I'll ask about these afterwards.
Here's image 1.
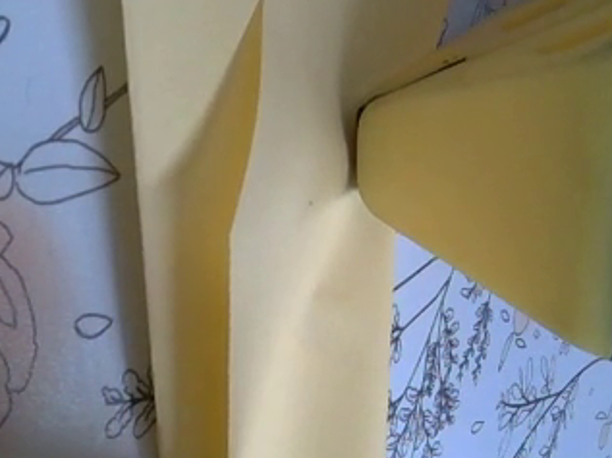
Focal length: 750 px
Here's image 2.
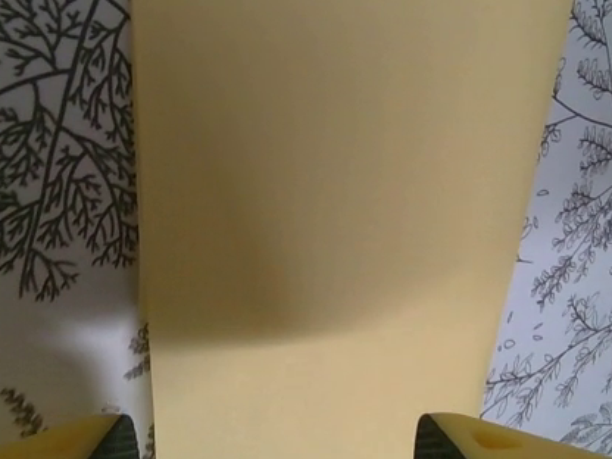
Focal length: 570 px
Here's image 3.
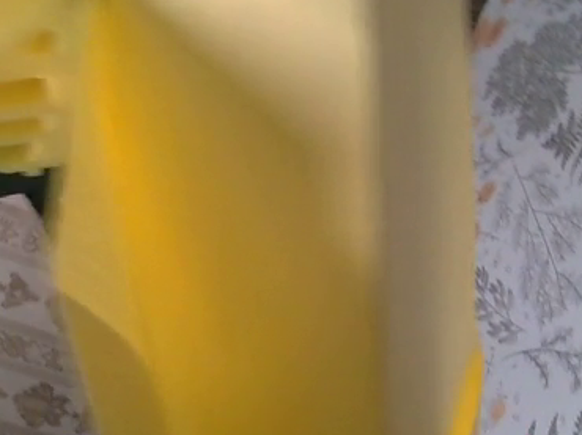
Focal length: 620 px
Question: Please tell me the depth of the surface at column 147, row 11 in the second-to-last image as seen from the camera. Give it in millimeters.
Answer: 79

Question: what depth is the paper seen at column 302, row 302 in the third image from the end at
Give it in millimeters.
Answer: 101

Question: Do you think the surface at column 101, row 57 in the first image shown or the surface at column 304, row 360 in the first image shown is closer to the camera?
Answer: surface at column 101, row 57 in the first image shown

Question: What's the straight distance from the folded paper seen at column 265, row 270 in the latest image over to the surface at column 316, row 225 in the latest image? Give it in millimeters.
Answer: 7

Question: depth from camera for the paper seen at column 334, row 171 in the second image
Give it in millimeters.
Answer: 109

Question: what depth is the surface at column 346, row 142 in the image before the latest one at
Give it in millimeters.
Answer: 108

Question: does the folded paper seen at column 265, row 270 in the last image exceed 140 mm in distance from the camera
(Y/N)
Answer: N

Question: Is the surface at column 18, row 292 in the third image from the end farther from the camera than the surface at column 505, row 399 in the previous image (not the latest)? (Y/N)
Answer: N

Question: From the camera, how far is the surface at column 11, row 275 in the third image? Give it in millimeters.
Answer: 704

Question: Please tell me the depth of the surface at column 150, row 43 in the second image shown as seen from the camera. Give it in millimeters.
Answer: 81

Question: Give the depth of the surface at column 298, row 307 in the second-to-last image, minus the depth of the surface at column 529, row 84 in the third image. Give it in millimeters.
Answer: -398

